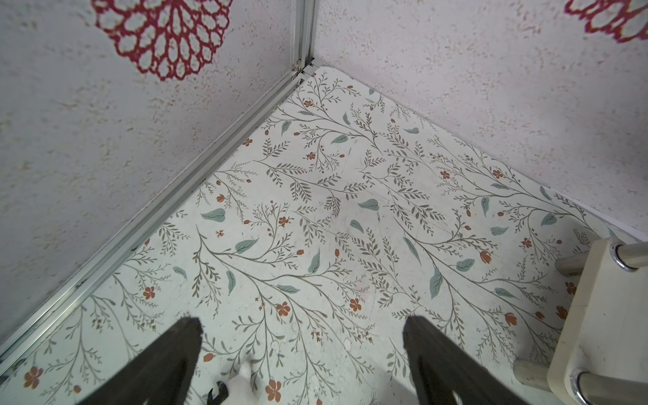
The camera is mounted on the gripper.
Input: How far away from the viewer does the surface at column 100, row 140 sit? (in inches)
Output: 10.1 inches
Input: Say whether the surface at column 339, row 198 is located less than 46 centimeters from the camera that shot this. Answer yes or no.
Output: yes
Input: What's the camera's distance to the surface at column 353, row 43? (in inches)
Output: 16.8 inches
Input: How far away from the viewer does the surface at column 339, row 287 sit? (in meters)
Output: 0.287 meters
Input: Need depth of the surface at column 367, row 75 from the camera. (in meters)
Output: 0.449 meters
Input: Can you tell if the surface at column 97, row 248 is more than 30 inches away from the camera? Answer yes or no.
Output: no
